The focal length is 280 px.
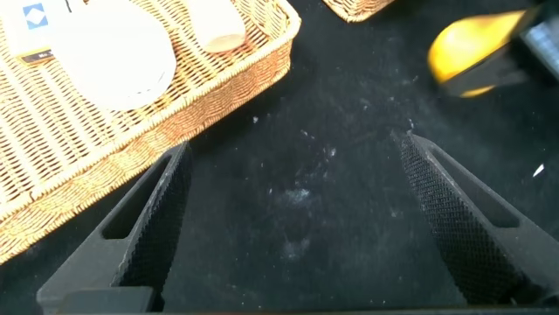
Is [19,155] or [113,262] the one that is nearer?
[113,262]

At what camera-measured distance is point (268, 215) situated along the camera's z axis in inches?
10.90

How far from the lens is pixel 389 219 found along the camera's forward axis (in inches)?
11.20

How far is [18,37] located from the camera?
0.286 metres

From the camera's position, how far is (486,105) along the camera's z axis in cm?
33.8

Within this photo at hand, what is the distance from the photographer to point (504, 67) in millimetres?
223

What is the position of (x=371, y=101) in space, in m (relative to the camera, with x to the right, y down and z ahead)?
(0.113, -0.064, 0.327)

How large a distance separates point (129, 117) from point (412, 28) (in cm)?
36.3

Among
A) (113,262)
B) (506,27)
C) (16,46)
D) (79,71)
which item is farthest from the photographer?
(16,46)

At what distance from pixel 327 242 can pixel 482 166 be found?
0.650 feet

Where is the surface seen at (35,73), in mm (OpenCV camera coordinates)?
(-255, -89, 298)

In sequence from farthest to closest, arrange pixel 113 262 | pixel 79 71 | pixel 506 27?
pixel 79 71 > pixel 506 27 > pixel 113 262

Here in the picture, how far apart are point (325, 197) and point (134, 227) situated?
0.231 metres

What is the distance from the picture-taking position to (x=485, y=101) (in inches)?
13.36

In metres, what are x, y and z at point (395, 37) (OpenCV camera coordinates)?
(0.156, -0.153, 0.360)

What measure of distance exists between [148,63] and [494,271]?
1.028ft

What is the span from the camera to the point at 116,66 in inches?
11.00

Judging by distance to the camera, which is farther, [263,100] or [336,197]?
[263,100]

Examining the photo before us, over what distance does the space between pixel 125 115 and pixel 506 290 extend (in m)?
0.316

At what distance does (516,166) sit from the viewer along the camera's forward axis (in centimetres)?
31.3

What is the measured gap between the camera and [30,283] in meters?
0.244

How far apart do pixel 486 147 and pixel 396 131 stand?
4.21 inches

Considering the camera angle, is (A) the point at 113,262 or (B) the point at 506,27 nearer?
(A) the point at 113,262
